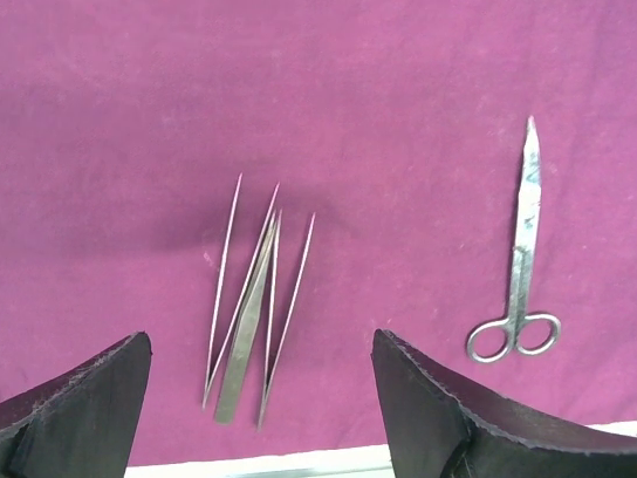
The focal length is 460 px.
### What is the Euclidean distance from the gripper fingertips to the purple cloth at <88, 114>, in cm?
12.2 cm.

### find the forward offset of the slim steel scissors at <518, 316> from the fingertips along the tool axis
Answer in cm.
6.2 cm.

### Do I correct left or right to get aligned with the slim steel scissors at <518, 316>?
Right.

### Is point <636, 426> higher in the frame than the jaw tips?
No.

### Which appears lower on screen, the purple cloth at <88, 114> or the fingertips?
The fingertips.

